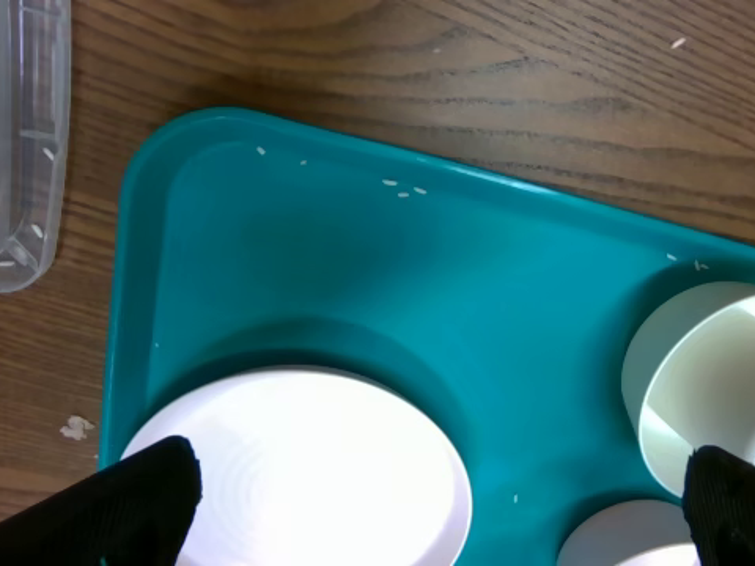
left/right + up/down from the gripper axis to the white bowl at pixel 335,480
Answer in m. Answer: The in-plane displacement from the gripper axis to the white bowl at pixel 335,480 amounts to 0.060 metres to the left and 0.153 metres down.
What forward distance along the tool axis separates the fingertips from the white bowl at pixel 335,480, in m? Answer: Something like 0.138 metres.
